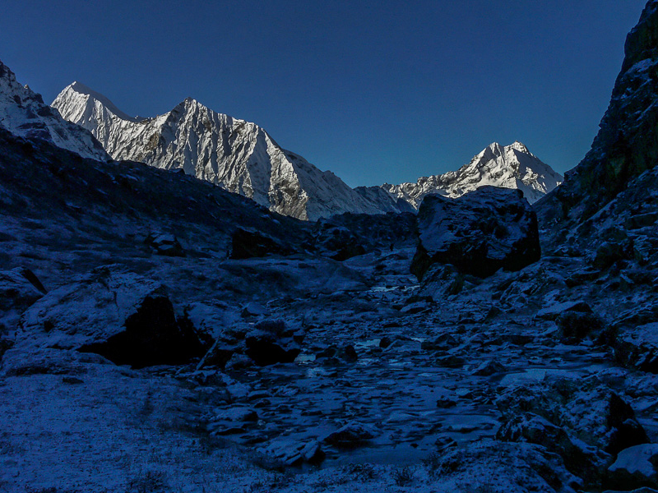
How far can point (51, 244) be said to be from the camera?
3639cm

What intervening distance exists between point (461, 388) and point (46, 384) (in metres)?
8.70

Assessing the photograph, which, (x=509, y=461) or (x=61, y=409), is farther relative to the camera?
(x=61, y=409)

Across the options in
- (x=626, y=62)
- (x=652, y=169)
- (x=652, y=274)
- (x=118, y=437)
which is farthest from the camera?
(x=626, y=62)

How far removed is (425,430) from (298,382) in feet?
15.6

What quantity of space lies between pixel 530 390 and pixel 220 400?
643cm

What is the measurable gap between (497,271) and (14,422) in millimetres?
28397

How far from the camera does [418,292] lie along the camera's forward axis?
3062 cm

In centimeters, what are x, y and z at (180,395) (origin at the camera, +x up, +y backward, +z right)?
(-334, -1014, -333)

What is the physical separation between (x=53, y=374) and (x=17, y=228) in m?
33.6

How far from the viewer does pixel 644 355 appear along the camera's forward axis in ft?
28.3

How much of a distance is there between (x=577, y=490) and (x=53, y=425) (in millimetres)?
7331

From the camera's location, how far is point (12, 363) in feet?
36.5

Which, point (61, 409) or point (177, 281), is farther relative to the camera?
point (177, 281)

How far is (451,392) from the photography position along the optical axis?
9205 millimetres

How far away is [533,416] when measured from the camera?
606cm

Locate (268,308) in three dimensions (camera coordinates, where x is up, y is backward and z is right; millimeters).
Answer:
(-3867, -28315, -3772)

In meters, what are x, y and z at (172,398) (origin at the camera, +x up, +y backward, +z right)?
(-3.31, -9.88, -3.42)

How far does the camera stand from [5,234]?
34.6 meters

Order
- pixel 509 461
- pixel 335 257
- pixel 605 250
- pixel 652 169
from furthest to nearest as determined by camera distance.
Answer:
pixel 335 257, pixel 652 169, pixel 605 250, pixel 509 461

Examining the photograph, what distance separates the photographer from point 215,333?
16.9 metres

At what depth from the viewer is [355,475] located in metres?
5.41
